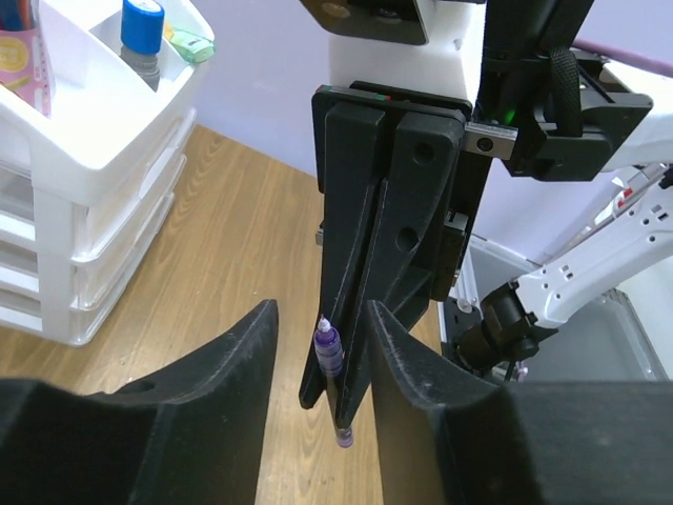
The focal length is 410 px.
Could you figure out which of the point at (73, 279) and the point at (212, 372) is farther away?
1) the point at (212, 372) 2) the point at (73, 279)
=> 2
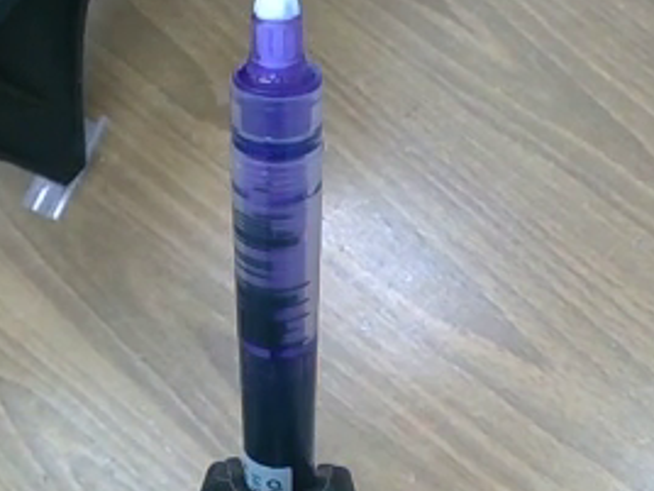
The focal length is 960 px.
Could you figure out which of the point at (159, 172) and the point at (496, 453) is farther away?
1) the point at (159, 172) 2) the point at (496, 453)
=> 1
